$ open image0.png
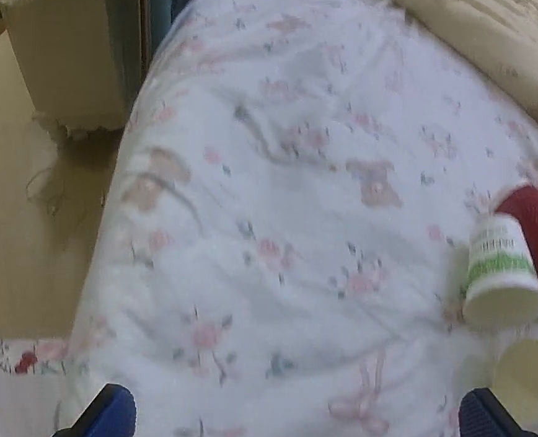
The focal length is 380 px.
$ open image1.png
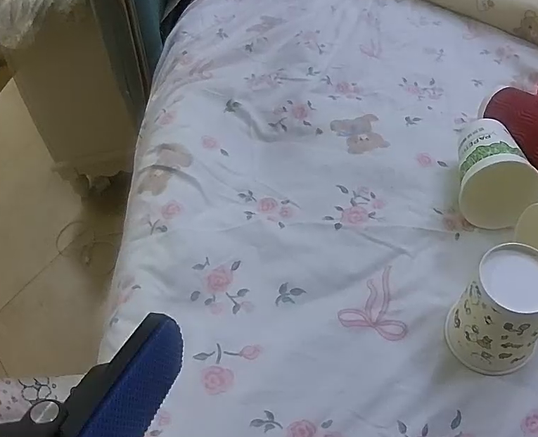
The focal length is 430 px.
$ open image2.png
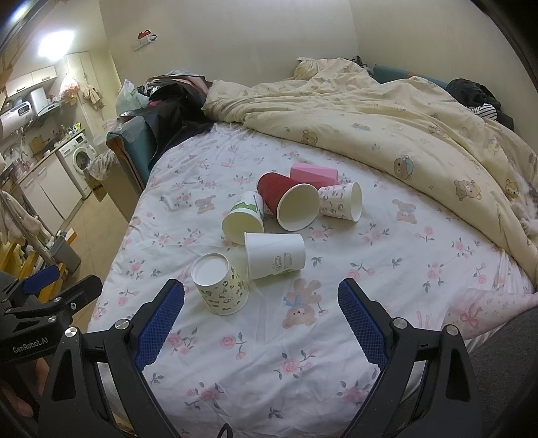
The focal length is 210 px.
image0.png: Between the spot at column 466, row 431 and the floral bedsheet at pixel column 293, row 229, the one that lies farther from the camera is the floral bedsheet at pixel column 293, row 229.
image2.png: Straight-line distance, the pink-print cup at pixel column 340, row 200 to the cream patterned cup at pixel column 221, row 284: 23.1 cm.
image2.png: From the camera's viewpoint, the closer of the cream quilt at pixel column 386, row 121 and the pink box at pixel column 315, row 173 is the pink box.
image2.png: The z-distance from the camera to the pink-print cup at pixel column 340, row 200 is 32.8 cm.
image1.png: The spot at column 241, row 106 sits 46.5 cm from the camera.
